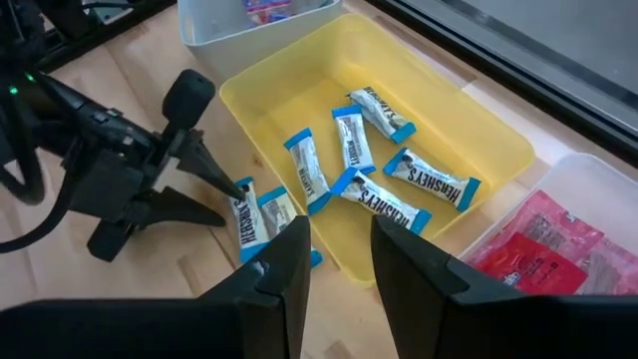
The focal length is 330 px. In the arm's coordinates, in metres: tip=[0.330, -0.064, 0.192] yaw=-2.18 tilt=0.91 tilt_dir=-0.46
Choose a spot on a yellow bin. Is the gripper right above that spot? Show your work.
Yellow bin: pixel (499, 150)
Spot straight below the gripper: (371, 316)
Offset right in the picture ≈ 0.129 m
Offset up in the picture ≈ 0.134 m
Picture right, in the arm's axes = (cos(yaw), sin(yaw)) = (cos(-2.18), sin(-2.18)) = (-0.572, -0.820)
Picture up, in the arm's axes = (-sin(yaw), cos(yaw)) = (0.820, -0.572)
Move = offset right × picture right + offset up × picture up = 0.129 × (-0.572, -0.820) + 0.134 × (0.820, -0.572) = (0.036, -0.182) m
Goal = tip + move = (0.330, -0.064) + (0.036, -0.182) = (0.366, -0.246) m
Distance to move = √(0.036² + (-0.182)²) = 0.186 m
Lined up (within 0.02 m)? 0.186 ≥ 0.02, so no
